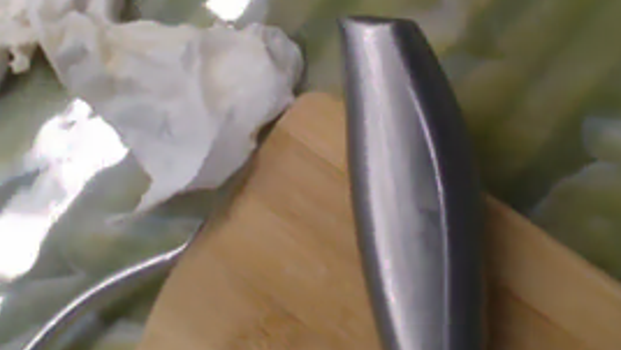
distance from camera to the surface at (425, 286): 0.252 m
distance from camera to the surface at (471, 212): 0.257 m
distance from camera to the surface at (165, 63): 0.305 m
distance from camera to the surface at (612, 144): 0.287 m
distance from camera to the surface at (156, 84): 0.308 m
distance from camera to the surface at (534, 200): 0.291 m
